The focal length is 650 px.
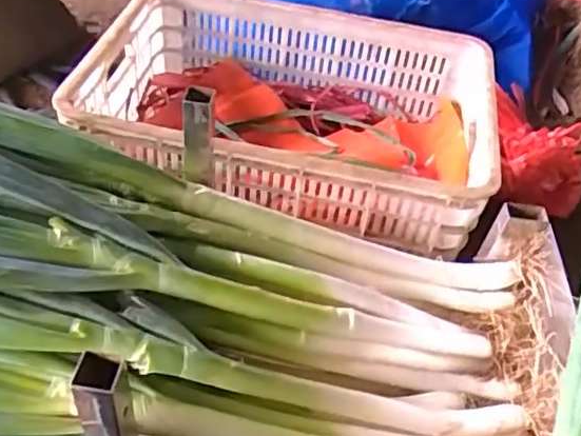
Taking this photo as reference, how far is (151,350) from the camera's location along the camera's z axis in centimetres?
48.3

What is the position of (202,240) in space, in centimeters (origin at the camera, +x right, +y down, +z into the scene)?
(-7.9, 2.0, 58.7)

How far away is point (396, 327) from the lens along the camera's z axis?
1.951 ft

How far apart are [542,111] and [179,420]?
109.2cm

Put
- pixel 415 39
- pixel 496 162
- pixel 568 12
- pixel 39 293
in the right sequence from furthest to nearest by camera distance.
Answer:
pixel 568 12 > pixel 415 39 > pixel 496 162 > pixel 39 293

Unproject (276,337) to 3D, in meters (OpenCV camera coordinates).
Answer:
(-0.012, 0.102, 0.563)

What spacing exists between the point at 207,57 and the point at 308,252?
493 millimetres

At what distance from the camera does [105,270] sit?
506mm

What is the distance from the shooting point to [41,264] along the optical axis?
48.9 cm

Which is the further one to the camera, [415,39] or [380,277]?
[415,39]

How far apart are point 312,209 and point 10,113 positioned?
356 millimetres

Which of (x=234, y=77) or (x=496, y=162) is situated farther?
(x=234, y=77)

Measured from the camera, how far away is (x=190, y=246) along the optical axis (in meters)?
0.58

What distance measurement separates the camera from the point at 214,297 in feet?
1.77

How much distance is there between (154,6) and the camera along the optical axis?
0.93 m

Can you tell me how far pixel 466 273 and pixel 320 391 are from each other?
20.4 cm

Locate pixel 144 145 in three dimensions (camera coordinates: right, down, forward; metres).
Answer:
(-0.166, -0.082, 0.740)

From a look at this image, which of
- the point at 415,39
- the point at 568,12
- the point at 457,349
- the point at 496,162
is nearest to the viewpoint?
the point at 457,349

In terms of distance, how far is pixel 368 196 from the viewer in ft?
2.45

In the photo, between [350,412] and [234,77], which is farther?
[234,77]

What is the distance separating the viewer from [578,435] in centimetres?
28.8

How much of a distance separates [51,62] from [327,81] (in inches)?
22.90

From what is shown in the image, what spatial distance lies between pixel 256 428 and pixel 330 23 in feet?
1.99
